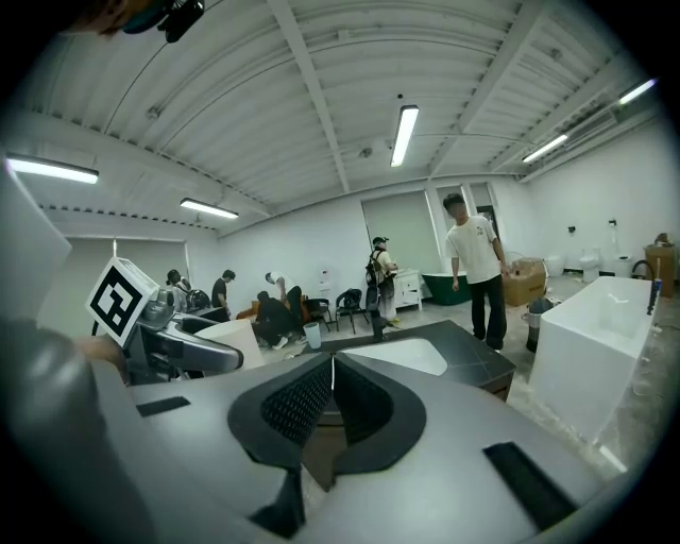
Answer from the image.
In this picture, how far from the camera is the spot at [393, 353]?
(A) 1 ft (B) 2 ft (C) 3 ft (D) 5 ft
(B)
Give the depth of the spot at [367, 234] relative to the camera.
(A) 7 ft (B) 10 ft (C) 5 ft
(B)
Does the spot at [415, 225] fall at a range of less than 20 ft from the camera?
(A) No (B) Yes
(B)
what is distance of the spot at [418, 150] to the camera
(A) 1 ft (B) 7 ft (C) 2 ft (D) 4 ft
(B)
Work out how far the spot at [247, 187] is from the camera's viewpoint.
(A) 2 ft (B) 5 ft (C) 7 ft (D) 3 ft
(C)
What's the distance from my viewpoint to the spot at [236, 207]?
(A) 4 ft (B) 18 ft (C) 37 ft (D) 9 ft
(D)
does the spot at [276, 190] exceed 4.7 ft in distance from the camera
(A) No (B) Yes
(B)
